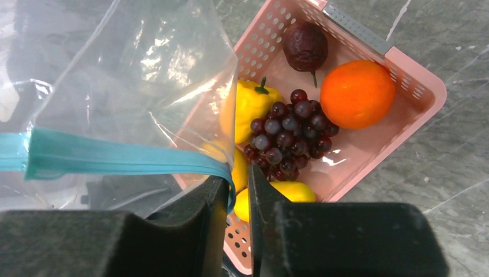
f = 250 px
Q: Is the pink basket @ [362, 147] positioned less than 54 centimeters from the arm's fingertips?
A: yes
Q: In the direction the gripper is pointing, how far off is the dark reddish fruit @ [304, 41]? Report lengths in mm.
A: 194 millimeters
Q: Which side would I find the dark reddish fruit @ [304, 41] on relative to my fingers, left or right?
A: right
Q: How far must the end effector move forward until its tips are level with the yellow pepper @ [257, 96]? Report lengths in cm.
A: 16.1 centimeters
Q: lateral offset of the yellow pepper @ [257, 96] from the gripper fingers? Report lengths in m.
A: right 0.016 meters
